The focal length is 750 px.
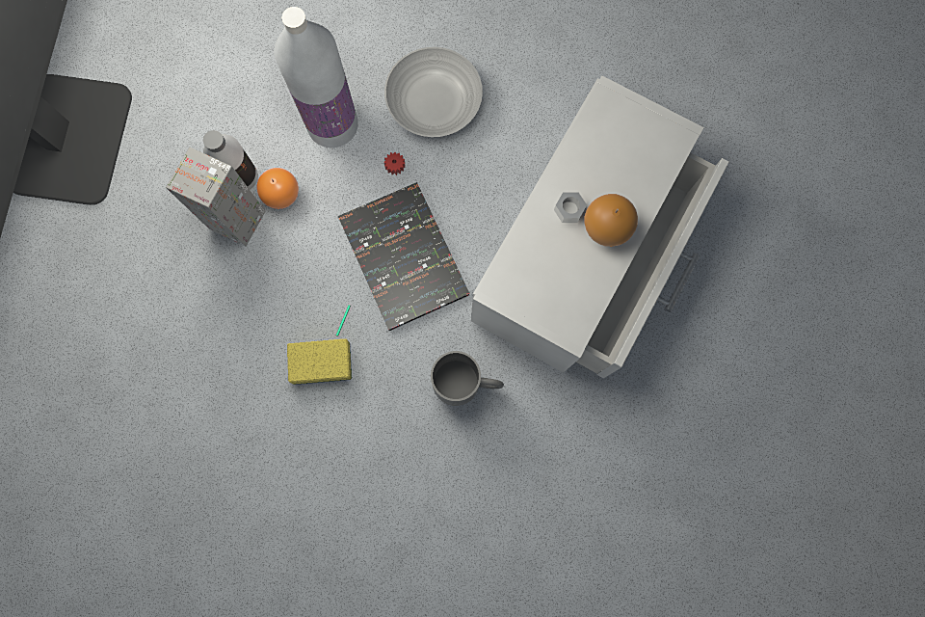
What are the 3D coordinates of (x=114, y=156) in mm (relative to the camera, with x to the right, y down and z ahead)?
(-584, -255, 1253)

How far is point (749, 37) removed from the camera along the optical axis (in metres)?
1.318

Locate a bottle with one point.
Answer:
(316, 79)

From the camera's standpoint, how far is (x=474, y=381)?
118.5cm

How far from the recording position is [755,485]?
1.159 metres

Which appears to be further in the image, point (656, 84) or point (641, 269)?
point (656, 84)

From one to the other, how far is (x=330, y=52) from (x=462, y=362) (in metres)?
0.503

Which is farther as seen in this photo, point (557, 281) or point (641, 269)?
point (641, 269)

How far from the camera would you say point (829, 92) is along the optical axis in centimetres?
129.7

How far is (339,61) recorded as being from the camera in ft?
3.533

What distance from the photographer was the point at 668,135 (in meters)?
1.099

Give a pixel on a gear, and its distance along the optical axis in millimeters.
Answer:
(394, 163), 1263 millimeters

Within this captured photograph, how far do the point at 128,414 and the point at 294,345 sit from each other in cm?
28.4

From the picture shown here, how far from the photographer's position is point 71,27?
1.312 metres

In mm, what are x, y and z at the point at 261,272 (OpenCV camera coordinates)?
(-329, -59, 1224)

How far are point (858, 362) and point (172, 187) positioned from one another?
3.560 feet

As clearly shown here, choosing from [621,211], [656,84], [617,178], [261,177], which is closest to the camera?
[621,211]

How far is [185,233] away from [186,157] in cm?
21.0

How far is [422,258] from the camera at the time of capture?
121.6cm
